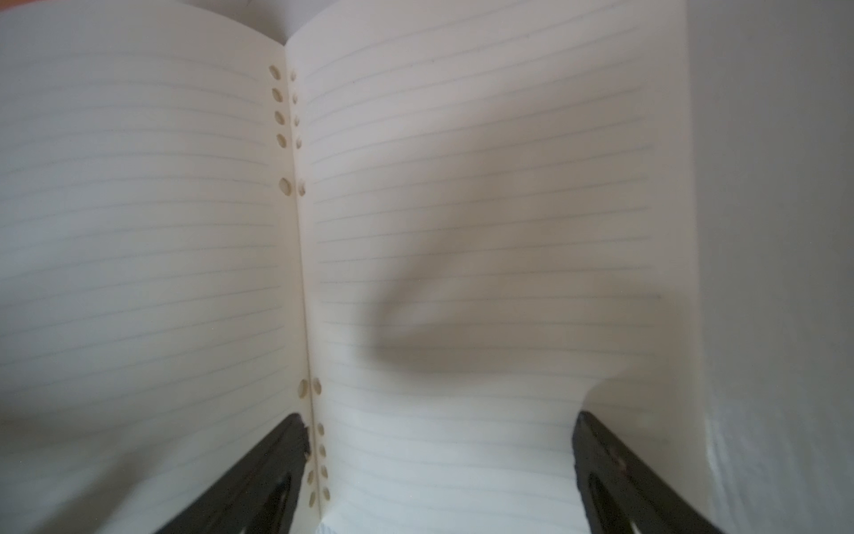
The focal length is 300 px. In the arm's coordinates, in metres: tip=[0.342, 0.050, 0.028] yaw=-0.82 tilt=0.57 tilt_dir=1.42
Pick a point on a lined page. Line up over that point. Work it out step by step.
Lined page: pixel (493, 156)
Spot straight below the gripper: (453, 401)
Offset right in the picture ≈ 0.016 m
Offset up in the picture ≈ 0.086 m
Picture right, in the arm's axes = (cos(yaw), sin(yaw)) = (cos(-0.82), sin(-0.82)) = (0.682, -0.731)
Picture up, in the arm's axes = (-sin(yaw), cos(yaw)) = (0.731, 0.682)
Move = offset right × picture right + offset up × picture up = 0.016 × (0.682, -0.731) + 0.086 × (0.731, 0.682) = (0.074, 0.047) m
New position = tip + move = (0.342, 0.050) + (0.074, 0.047) = (0.416, 0.097) m
Distance to move = √(0.074² + 0.047²) = 0.088 m
Lined up already (within 0.02 m)? 0.088 ≥ 0.02, so no
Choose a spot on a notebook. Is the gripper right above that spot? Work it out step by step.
Notebook: pixel (366, 227)
Spot straight below the gripper: (453, 401)
Offset right in the picture ≈ -0.037 m
Offset up in the picture ≈ 0.065 m
Picture right, in the arm's axes = (cos(yaw), sin(yaw)) = (cos(-0.82), sin(-0.82)) = (0.682, -0.731)
Picture up, in the arm's axes = (-sin(yaw), cos(yaw)) = (0.731, 0.682)
Move = offset right × picture right + offset up × picture up = -0.037 × (0.682, -0.731) + 0.065 × (0.731, 0.682) = (0.022, 0.071) m
New position = tip + move = (0.342, 0.050) + (0.022, 0.071) = (0.364, 0.121) m
Distance to move = √(0.022² + 0.071²) = 0.074 m
Lined up (within 0.02 m)? 0.074 ≥ 0.02, so no
